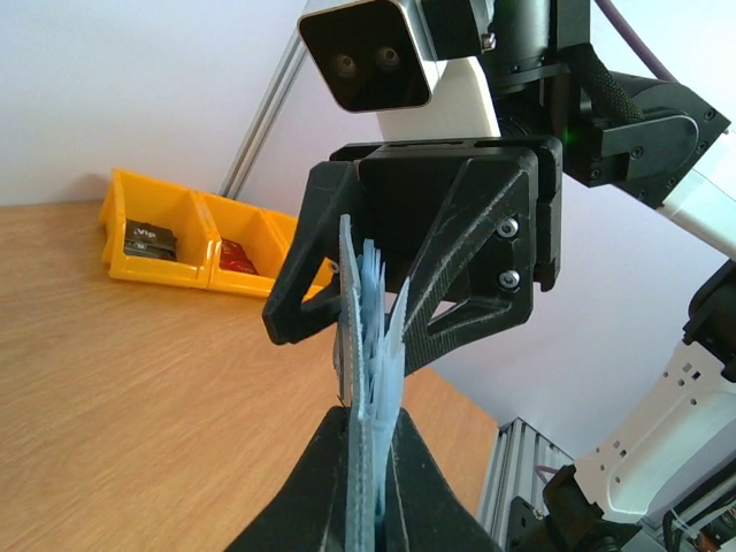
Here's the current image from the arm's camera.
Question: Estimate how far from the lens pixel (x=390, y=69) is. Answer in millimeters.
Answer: approximately 155 mm

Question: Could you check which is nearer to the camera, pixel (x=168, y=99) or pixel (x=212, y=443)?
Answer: pixel (x=212, y=443)

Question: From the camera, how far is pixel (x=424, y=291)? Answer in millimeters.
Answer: approximately 131 mm

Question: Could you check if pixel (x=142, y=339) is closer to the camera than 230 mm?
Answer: no

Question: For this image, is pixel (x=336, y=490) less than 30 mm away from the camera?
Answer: no

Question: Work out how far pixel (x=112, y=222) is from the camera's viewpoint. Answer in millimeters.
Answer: approximately 565 mm

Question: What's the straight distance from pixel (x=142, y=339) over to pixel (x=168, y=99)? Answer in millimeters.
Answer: approximately 376 mm

